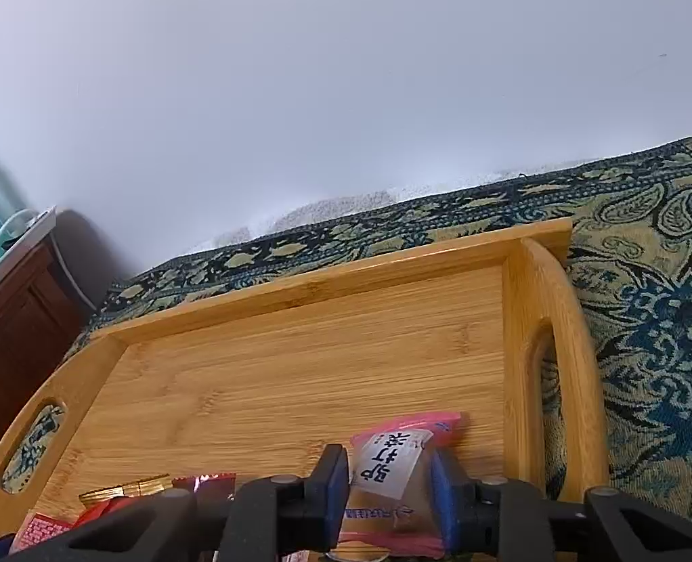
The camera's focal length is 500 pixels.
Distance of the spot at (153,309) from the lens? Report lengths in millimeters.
451

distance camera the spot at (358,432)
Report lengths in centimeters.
21.3

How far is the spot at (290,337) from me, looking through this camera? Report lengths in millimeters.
295

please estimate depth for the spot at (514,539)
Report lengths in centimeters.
6.7

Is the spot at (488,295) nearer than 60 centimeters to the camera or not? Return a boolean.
True

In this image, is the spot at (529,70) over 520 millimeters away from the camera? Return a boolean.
False

